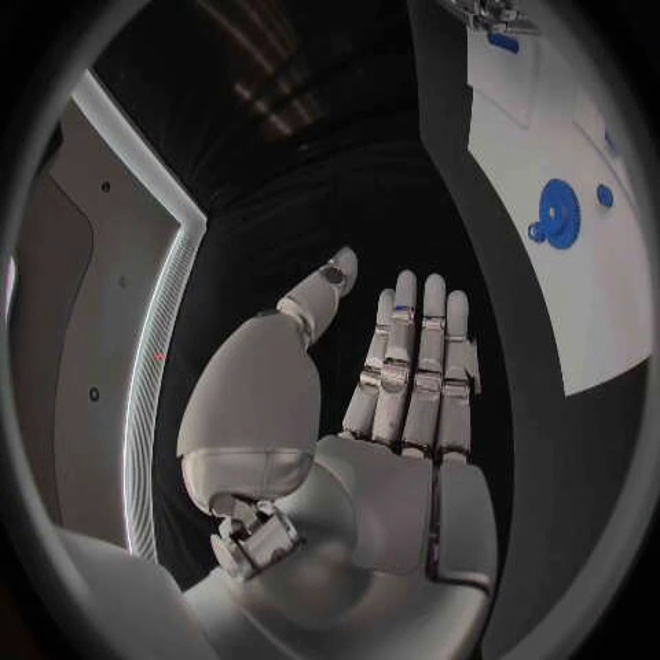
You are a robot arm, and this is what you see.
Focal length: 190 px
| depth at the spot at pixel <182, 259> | 1292 mm |
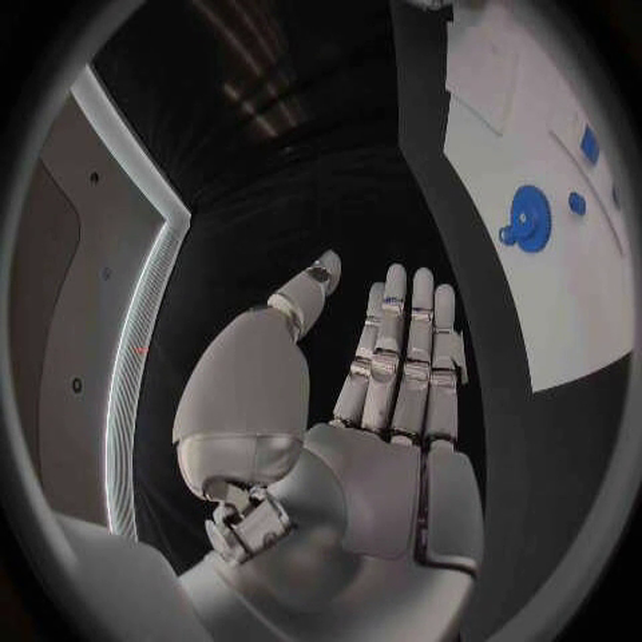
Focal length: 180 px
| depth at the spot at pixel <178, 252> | 1340 mm |
